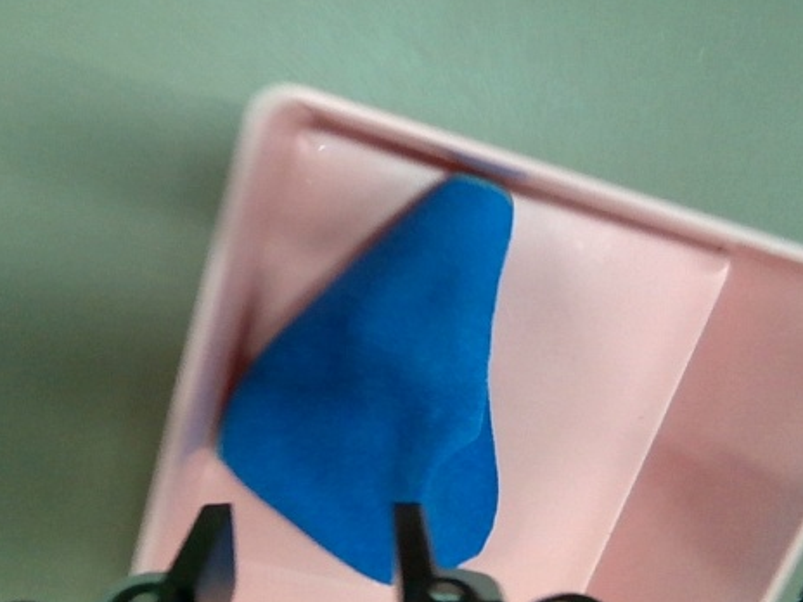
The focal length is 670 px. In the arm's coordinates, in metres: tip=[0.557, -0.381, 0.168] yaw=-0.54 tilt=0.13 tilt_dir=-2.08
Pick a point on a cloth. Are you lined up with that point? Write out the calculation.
Cloth: at (379, 386)
Going straight down, the gripper lands at: (327, 354)
Gap right in the image ~ 0.022 m
Gap up in the image ~ -0.010 m
Image right, in the arm's axes = (cos(yaw), sin(yaw)) = (cos(-0.54), sin(-0.54)) = (0.858, -0.514)
Image up, in the arm's axes = (-sin(yaw), cos(yaw)) = (0.514, 0.858)
Move = gap right * image right + gap up * image up = 0.022 * (0.858, -0.514) + (-0.010) * (0.514, 0.858) = (0.014, -0.020) m
New position = tip + move = (0.557, -0.381) + (0.014, -0.020) = (0.571, -0.401) m
Distance to move = sqrt(0.014**2 + (-0.020)**2) = 0.024 m
Lined up (within 0.02 m)? 0.024 >= 0.02, so no
